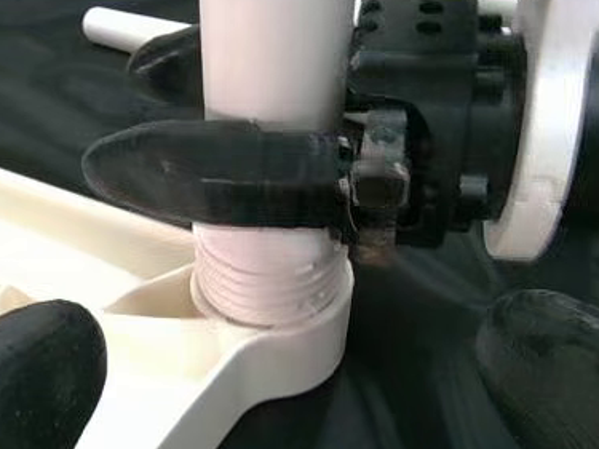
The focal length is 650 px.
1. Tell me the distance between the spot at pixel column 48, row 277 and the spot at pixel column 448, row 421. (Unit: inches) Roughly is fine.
I'd say 6 in.
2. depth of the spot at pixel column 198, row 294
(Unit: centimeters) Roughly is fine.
I'd estimate 19 cm.
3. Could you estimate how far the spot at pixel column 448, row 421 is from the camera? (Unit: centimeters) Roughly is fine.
Approximately 20 cm.
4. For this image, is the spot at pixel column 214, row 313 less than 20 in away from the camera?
Yep.
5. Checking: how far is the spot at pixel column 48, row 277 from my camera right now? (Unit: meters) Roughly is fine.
It's about 0.23 m away.
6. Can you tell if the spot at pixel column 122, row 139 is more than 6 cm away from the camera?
Yep.
